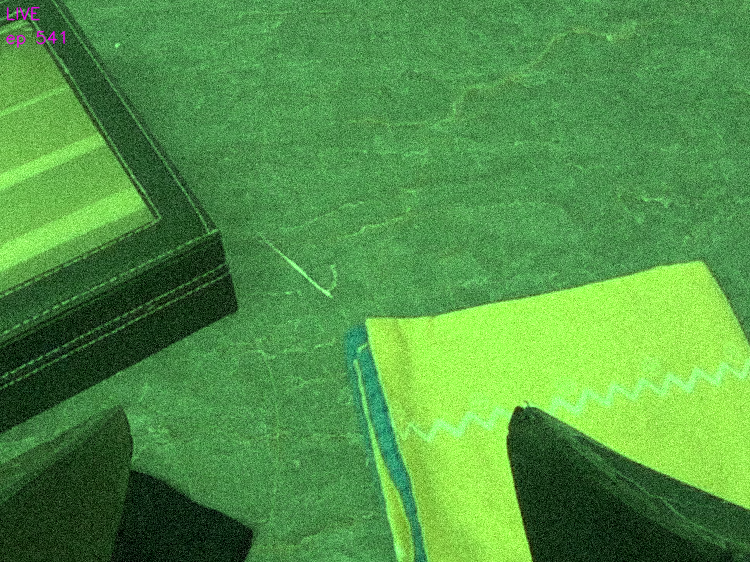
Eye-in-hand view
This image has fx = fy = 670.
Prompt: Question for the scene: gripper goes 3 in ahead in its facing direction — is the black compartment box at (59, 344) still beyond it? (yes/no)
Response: yes

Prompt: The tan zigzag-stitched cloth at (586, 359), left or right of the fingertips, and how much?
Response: 6.0 in to the right

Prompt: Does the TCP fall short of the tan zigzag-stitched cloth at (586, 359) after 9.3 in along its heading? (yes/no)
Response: no

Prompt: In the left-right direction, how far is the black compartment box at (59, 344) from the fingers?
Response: 5.4 in to the left

